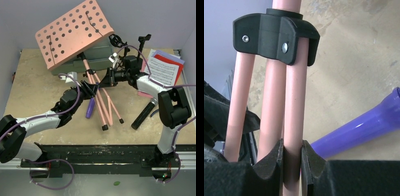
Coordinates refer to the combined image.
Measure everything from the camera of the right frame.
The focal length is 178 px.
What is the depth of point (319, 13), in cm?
40.1
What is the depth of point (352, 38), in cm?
31.6
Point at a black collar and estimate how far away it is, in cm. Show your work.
Position in the image: (276, 34)
Opposite edges: (233, 26), (317, 44)
Size in the image = sqrt((317 - 233)^2 + (44 - 26)^2) = 86 px
Real size: about 5.5 cm
Distance from the camera = focal length * real size / size in the image = 178 * 5.5 / 86 = 11.4 cm
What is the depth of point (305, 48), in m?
0.105
